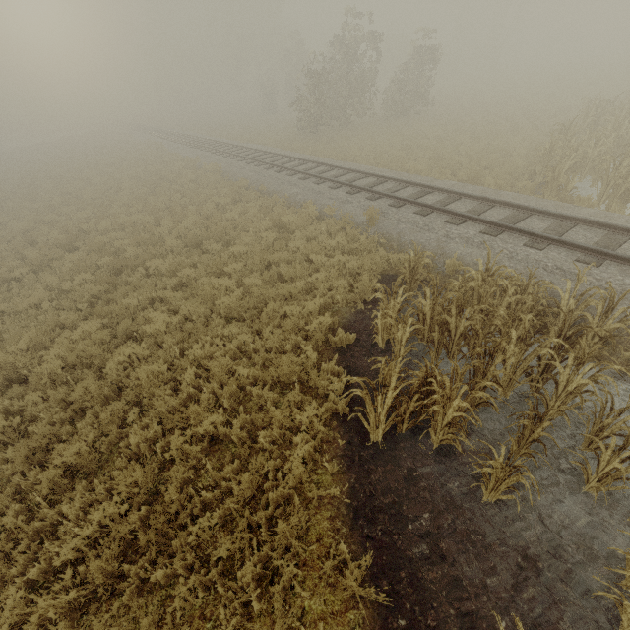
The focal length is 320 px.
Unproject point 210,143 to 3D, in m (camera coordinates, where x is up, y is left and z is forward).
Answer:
(15.11, 9.22, 27.70)

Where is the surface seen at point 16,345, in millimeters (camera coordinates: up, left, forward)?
(-793, 7891, 8320)

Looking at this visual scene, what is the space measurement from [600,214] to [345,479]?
1098 cm

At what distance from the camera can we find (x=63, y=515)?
5133 mm

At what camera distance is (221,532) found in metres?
4.66

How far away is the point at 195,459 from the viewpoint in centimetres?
536

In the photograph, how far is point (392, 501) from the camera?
471cm

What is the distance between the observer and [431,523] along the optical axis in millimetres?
4445

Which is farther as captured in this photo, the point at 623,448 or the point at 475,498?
the point at 475,498

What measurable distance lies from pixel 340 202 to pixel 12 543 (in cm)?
1285

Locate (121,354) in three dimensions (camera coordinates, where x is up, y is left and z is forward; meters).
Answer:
(-0.90, 4.35, 7.09)

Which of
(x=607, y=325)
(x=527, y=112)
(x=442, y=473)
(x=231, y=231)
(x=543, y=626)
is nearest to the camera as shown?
(x=543, y=626)

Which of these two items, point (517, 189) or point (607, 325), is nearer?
point (607, 325)

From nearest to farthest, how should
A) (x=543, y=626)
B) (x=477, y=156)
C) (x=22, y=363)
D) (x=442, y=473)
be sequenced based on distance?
(x=543, y=626), (x=442, y=473), (x=22, y=363), (x=477, y=156)

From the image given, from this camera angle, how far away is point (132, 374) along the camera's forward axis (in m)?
6.88

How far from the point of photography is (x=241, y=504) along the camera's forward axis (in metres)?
4.59

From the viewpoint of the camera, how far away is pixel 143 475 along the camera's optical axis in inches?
216
